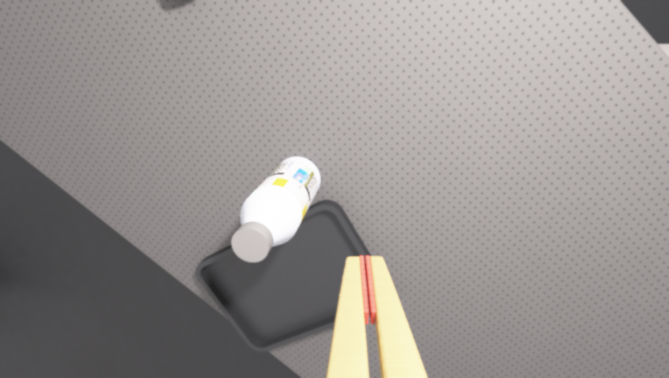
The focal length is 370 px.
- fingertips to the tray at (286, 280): 0.075 m to the left, 0.249 m down and 0.238 m forward
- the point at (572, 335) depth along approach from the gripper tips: 0.183 m
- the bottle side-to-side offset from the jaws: 0.062 m to the left
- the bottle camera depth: 0.312 m
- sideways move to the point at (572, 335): 0.276 m to the right
